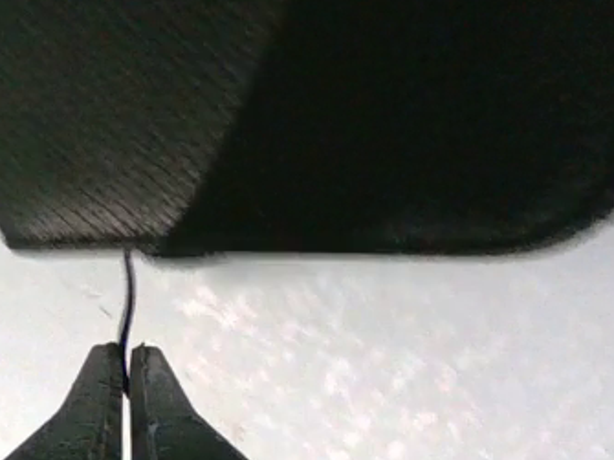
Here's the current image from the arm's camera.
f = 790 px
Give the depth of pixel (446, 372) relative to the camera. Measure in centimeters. 14.9
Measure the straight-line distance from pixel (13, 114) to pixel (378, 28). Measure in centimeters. 6.0
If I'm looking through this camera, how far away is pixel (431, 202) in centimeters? 10.6
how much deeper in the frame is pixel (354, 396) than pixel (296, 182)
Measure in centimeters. 4.8
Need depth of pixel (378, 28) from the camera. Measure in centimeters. 9.8
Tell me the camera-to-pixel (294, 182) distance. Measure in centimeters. 11.0
